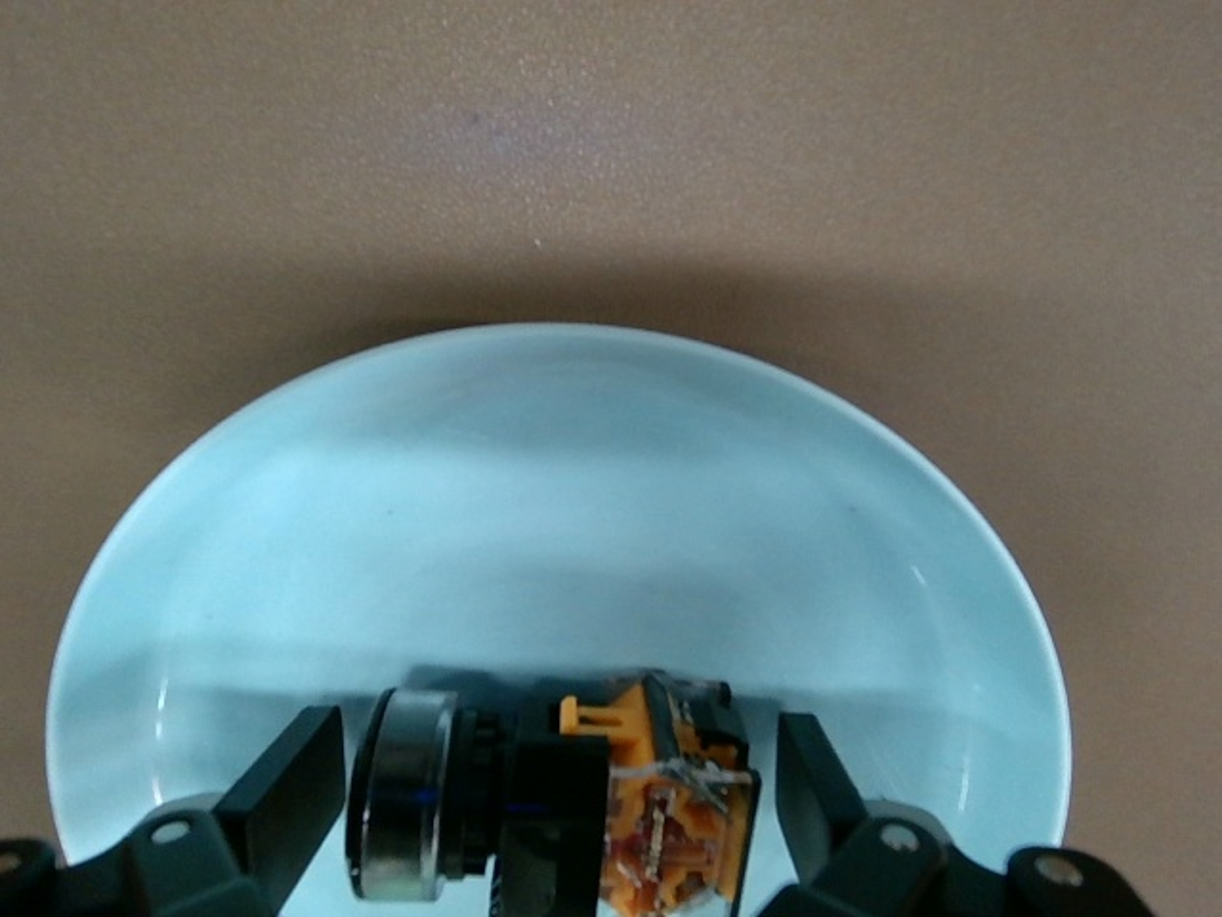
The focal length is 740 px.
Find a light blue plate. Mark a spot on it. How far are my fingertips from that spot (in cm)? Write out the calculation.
Where the fingertips would meet: pixel (567, 730), depth: about 16.4 cm
Light blue plate: pixel (510, 501), depth: about 13.5 cm
Ahead = object depth - fingertip depth = 13.5 - 16.4 = -2.9 cm
Right of the fingertips: about -0.8 cm
Down from the fingertips: about -5.2 cm
Total distance = sqrt(ahead^2 + right^2 + down^2) = sqrt((-2.9)^2 + (-0.8)^2 + (-5.2)^2) = 6.0 cm
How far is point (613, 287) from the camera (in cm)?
12.7
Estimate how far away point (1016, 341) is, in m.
0.13
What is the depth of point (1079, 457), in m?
0.14
